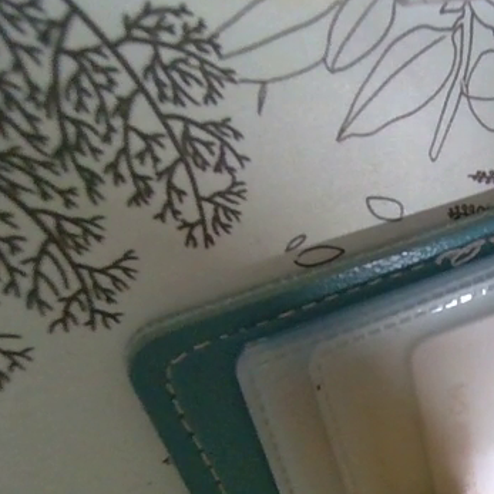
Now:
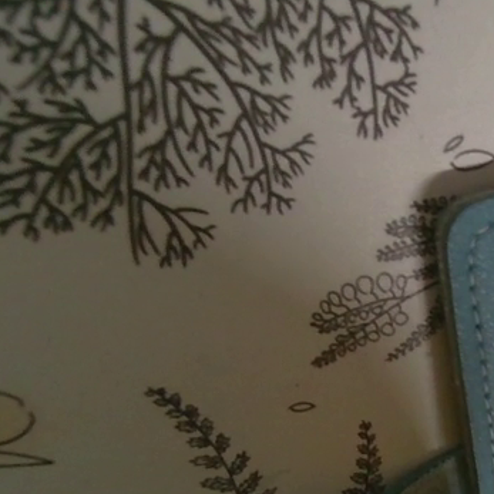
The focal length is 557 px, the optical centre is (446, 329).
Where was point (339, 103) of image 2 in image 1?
[160, 217]
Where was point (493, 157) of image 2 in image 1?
[341, 250]
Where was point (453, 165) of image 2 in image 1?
[297, 263]
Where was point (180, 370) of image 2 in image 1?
[10, 488]
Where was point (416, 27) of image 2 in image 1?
[239, 138]
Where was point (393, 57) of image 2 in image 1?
[217, 168]
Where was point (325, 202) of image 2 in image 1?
[157, 312]
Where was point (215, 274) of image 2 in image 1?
[39, 393]
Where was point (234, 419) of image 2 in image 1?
out of view
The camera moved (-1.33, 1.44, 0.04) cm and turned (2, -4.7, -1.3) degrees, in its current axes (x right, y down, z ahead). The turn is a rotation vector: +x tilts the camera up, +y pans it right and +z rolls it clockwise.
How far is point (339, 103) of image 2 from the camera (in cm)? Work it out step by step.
In image 1: (160, 217)
Lens distortion: small
Corrected for the turn = (160, 217) rotated by (-2, 4.7, 1.3) degrees = (219, 235)
Shift in y = 235 − 103 = 132 px
Pixels from centre = 235 − 329 = -94 px
Depth = (focal length × move down − pixels from centre × move ahead) ÷ shift = (557 × 1.44 − (-94) × 0.04) ÷ 132 = (802.08 − (-3.76)) ÷ 132 = 805.84 ÷ 132 = 6.1 cm
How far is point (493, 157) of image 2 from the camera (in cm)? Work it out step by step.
In image 1: (341, 250)
Lens distortion: small
Corrected for the turn = (341, 250) rotated by (-2, 4.7, 1.3) degrees = (390, 269)
Shift in y = 269 − 157 = 112 px
Pixels from centre = 269 − 329 = -60 px
Depth = (focal length × move down − pixels from centre × move ahead) ÷ shift = (557 × 1.44 − (-60) × 0.04) ÷ 112 = (802.08 − (-2.4)) ÷ 112 = 804.48 ÷ 112 = 7.2 cm
